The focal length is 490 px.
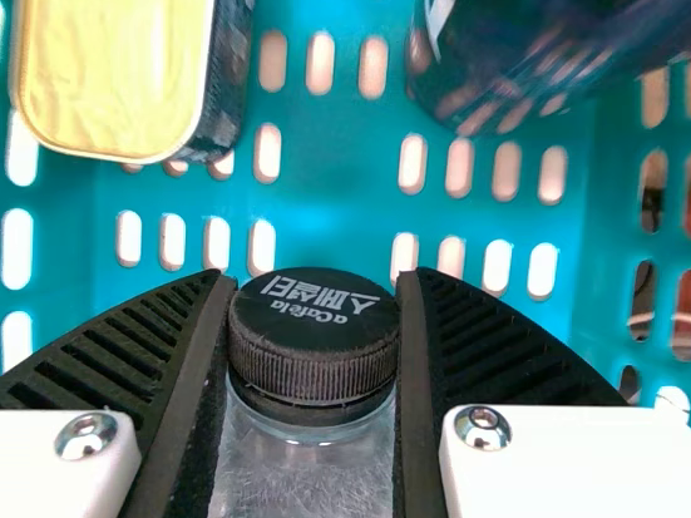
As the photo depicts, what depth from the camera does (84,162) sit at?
18.4 centimetres

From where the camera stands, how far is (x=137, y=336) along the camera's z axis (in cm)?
9.7

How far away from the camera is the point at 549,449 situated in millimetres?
64

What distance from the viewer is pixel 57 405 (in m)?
0.078

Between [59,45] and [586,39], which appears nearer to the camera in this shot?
[586,39]

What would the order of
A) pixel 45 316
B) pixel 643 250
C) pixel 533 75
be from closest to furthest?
pixel 533 75 < pixel 643 250 < pixel 45 316

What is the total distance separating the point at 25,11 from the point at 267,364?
0.124 m

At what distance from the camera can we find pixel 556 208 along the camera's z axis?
188 mm

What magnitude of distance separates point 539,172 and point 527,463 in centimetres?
14.7

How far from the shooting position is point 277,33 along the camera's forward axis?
183mm

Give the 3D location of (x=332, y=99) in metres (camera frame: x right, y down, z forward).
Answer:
(-0.005, -0.061, 0.186)

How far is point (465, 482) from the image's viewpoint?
60 mm

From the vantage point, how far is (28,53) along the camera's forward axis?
13.8 cm

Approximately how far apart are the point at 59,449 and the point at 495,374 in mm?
68

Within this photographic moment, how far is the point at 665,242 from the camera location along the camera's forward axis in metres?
0.146

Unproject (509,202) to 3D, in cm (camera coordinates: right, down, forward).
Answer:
(6.4, -2.2, 18.9)

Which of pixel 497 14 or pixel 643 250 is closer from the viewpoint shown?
pixel 497 14

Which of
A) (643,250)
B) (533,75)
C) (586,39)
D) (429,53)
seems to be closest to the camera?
(586,39)

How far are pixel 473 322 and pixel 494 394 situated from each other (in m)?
0.023

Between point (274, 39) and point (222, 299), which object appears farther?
point (274, 39)

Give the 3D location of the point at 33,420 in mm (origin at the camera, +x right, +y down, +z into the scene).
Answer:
(-43, 22, 68)

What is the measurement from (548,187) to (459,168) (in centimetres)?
3.5

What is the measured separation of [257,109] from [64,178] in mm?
75
